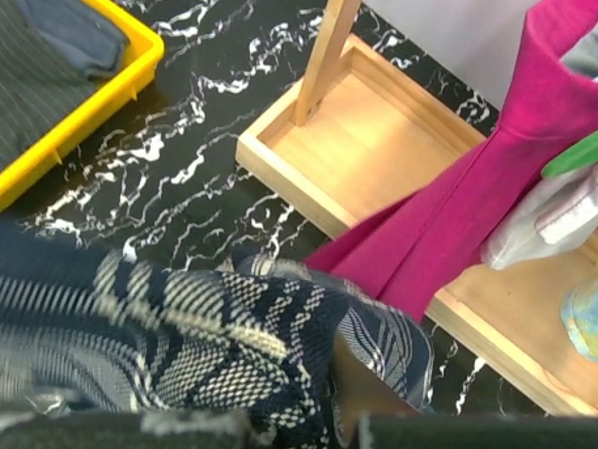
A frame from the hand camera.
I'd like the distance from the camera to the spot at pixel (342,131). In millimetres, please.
The depth is 703 millimetres.
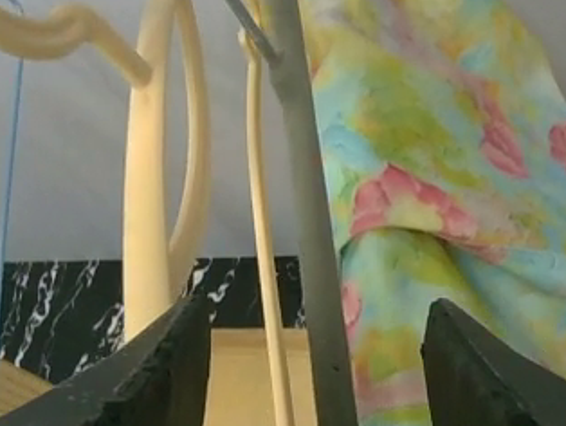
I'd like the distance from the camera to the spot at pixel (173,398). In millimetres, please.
The depth is 112 millimetres.
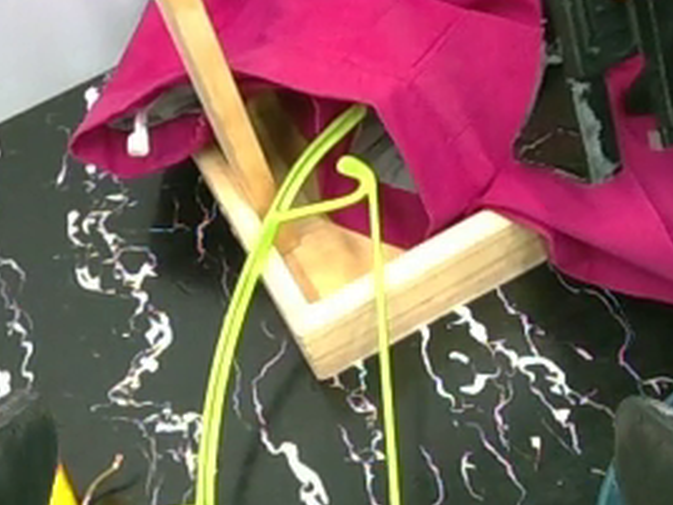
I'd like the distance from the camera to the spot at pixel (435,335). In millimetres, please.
The depth is 570 millimetres.
